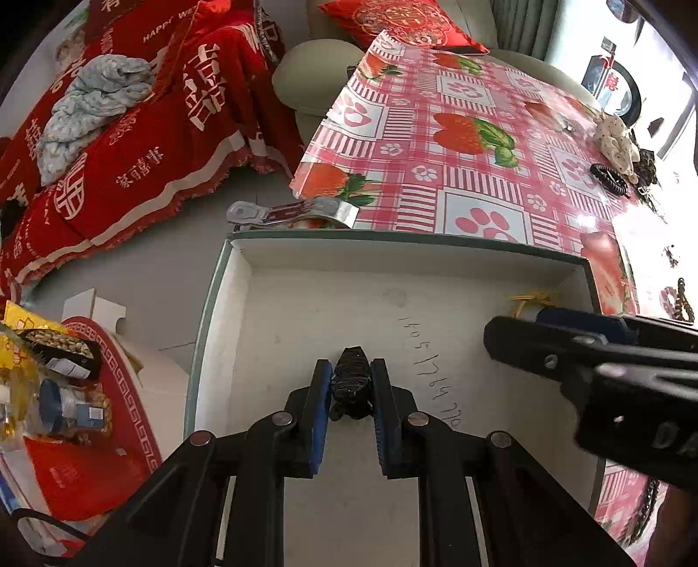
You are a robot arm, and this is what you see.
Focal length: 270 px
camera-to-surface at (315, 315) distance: 5.7 inches
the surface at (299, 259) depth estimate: 5.6 inches
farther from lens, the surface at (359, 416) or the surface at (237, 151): The surface at (237, 151)
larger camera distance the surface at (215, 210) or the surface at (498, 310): The surface at (215, 210)
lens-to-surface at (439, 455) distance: 2.4 inches
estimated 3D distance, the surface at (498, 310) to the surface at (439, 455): 4.0 inches
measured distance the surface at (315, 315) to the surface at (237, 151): 30.3 inches
